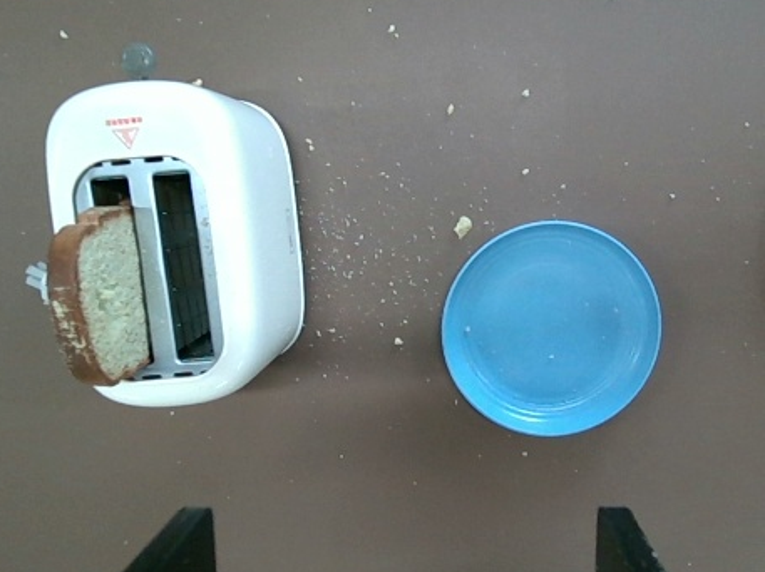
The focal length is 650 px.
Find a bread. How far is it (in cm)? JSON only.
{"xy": [96, 270], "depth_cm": 38.4}
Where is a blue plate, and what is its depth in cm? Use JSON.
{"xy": [553, 323], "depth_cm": 60.1}
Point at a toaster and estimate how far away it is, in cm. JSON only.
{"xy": [184, 153], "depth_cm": 42.1}
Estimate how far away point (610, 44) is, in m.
0.574
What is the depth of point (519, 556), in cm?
63.8
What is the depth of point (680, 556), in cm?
64.1
